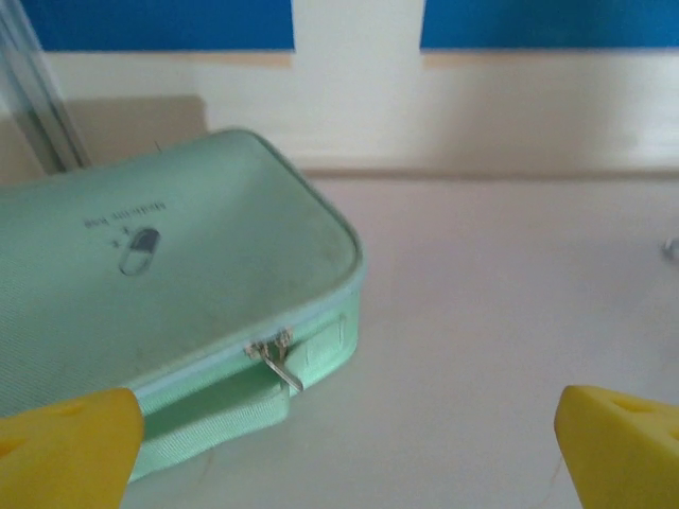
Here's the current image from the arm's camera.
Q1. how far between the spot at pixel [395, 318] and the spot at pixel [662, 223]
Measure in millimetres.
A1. It comes to 307mm.

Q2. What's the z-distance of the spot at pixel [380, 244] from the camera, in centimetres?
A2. Its depth is about 39.7cm.

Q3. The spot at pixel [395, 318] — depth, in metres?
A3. Close to 0.333m.

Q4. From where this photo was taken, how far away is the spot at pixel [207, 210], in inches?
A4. Somewhere near 11.6in.

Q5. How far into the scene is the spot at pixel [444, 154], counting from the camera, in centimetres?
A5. I'd estimate 49.0cm.

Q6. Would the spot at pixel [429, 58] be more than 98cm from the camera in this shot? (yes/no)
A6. No

